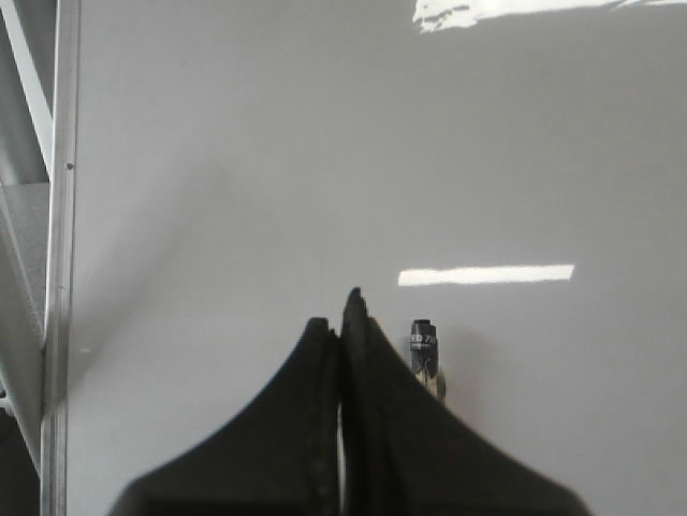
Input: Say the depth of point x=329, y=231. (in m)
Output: 0.455
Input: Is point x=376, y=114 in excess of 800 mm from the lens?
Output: no
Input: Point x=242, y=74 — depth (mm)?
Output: 481
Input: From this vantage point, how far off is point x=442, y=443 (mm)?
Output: 67
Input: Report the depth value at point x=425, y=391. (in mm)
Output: 85
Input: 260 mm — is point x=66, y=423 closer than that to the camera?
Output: no
